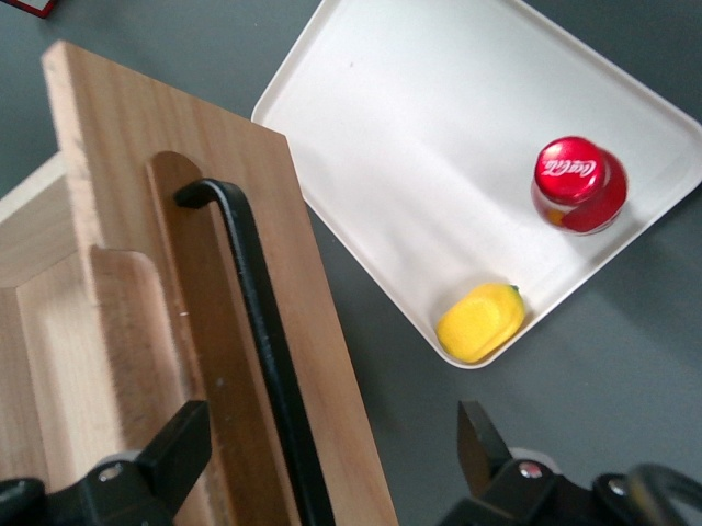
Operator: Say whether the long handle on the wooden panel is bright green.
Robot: No, it's black.
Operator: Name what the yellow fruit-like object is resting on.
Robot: A white tray.
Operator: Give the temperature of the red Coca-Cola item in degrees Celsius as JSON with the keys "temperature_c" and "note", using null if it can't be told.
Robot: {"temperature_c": null, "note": "The temperature can't be told from a photo."}
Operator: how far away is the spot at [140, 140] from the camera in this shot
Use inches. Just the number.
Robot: 7
